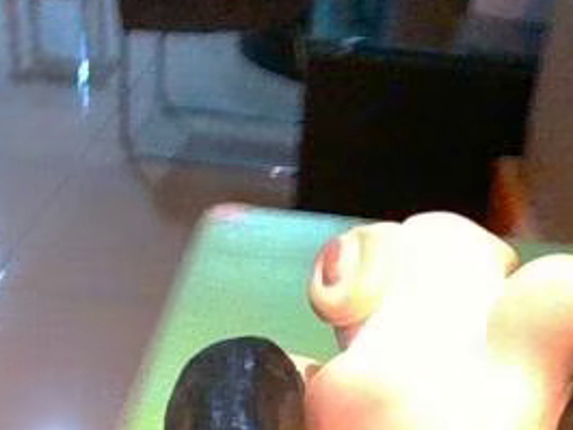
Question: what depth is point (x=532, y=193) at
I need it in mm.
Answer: Along the camera's viewing axis, point (x=532, y=193) is 893 mm out.

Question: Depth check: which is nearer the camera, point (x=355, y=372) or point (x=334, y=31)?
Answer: Comparing point (x=355, y=372) and point (x=334, y=31), the smaller distance from the camera belongs to point (x=355, y=372).

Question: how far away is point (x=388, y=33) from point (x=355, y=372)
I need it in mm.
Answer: Taking depth into account, point (x=355, y=372) and point (x=388, y=33) are 1001 mm apart.

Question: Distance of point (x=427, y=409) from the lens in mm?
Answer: Point (x=427, y=409) sits 84 mm from the camera.

